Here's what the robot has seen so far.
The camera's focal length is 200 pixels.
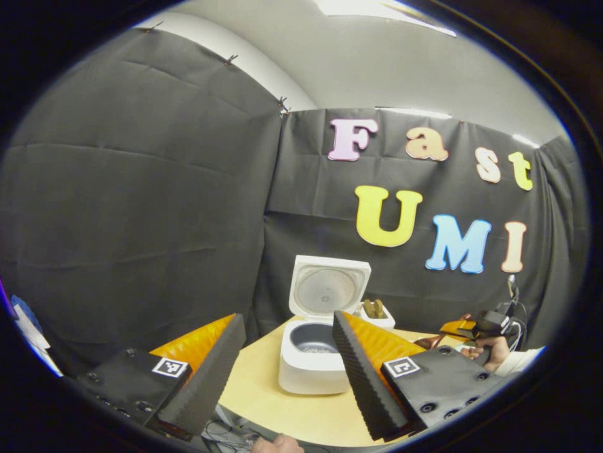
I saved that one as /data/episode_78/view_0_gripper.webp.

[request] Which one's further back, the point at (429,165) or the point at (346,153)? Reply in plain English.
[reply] Between the point at (429,165) and the point at (346,153), the object deeper in the scene is the point at (346,153).
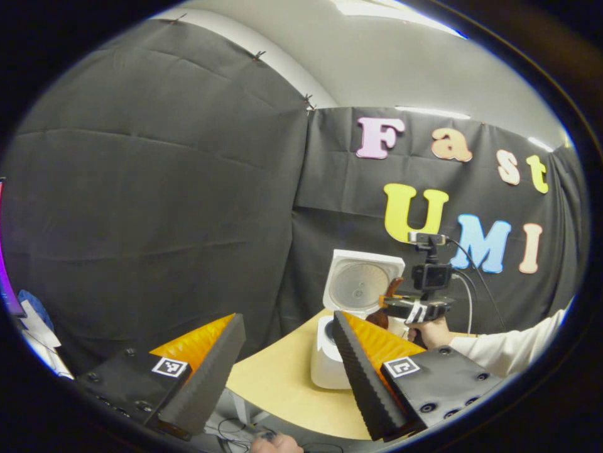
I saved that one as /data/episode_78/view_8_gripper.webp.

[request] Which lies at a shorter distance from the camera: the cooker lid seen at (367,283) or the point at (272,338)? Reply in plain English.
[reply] Of the cooker lid seen at (367,283) and the point at (272,338), the shallower in depth is the cooker lid seen at (367,283).
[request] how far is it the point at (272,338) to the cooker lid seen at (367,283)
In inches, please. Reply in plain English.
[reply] The point at (272,338) and the cooker lid seen at (367,283) are 37.8 inches apart.
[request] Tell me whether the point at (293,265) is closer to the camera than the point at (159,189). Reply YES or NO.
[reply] NO.
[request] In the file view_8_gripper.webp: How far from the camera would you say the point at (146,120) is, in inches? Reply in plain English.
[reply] The point at (146,120) appears at a camera distance of 16.5 inches.
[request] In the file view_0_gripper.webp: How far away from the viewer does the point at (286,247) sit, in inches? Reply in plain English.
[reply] The z-distance from the camera to the point at (286,247) is 47.1 inches.
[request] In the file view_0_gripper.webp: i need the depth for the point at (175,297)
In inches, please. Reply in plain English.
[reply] The point at (175,297) has a depth from the camera of 28.0 inches.
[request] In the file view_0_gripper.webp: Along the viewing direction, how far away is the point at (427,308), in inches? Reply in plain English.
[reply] The distance between the lens and the point at (427,308) is 34.3 inches.
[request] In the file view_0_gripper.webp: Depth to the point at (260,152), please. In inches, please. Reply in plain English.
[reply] The point at (260,152) is at a depth of 45.8 inches.
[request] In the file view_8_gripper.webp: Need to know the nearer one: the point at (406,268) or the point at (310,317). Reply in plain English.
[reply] The point at (406,268) and the point at (310,317) differ in depth, and the closer of them is the point at (406,268).
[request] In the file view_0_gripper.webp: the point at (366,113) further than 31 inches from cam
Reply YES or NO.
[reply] YES.
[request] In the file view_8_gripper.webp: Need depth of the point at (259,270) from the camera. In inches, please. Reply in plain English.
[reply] The range from the camera to the point at (259,270) is 42.0 inches.
